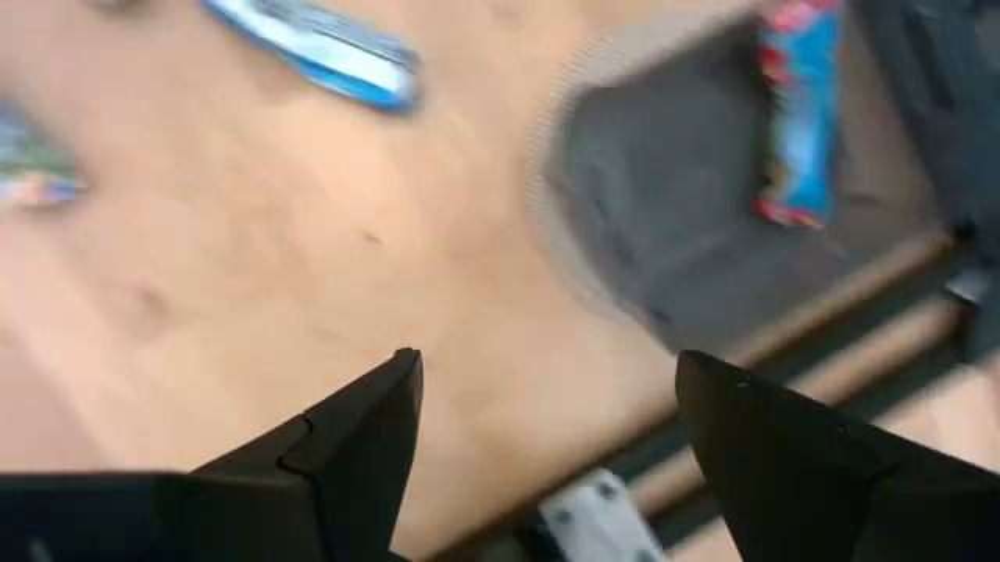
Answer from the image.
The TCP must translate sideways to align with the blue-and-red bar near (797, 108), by 15.0cm to the right.
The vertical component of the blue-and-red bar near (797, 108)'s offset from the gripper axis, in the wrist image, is 4.9cm up.
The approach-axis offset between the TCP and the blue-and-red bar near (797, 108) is 19.6cm.
